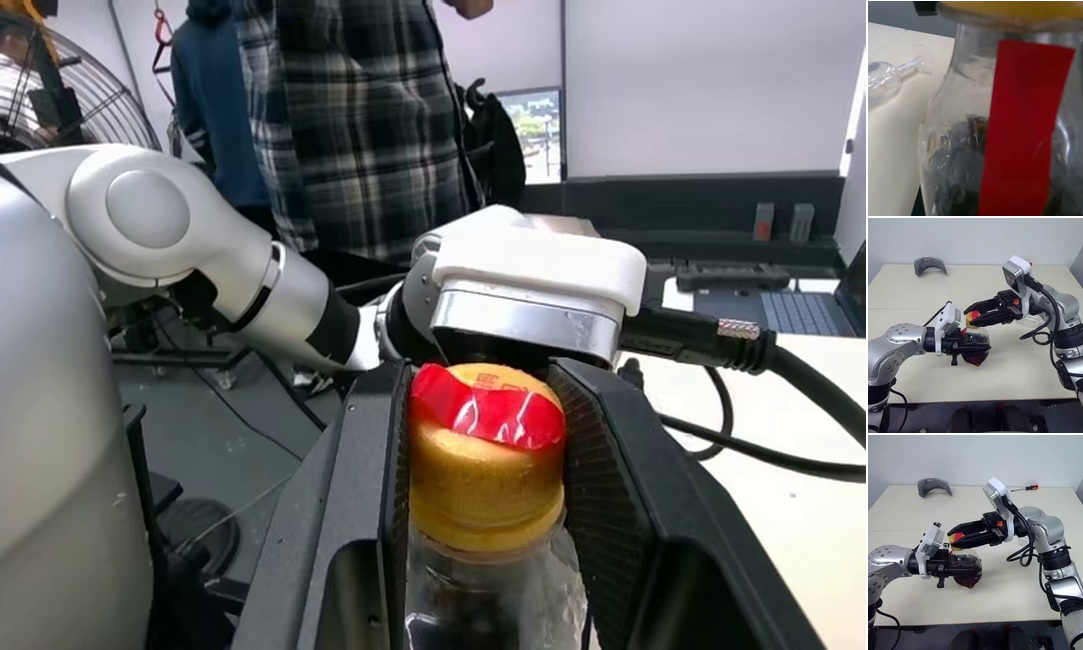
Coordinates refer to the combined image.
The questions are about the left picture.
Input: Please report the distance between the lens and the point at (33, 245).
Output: 235 millimeters
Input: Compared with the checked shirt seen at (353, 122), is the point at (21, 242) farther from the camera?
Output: no
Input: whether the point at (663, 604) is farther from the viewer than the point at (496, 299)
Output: no
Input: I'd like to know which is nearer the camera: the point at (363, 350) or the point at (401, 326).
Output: the point at (401, 326)
